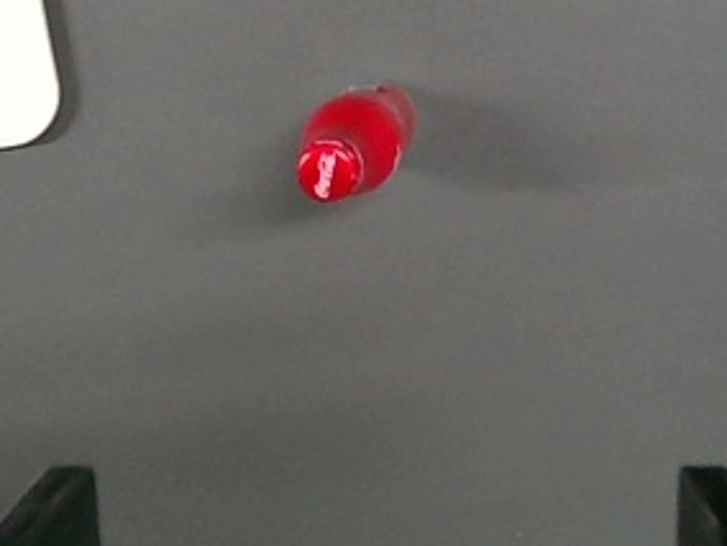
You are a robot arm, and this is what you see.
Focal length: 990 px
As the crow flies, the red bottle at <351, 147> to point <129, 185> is 0.224m.
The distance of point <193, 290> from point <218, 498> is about 0.145m.
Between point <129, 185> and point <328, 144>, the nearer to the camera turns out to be point <328, 144>.
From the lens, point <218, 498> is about 0.695m away.
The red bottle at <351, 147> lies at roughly 0.467m from the camera.
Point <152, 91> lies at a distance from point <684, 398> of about 0.395m.
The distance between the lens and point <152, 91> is 0.621m.
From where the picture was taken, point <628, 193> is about 0.611m away.
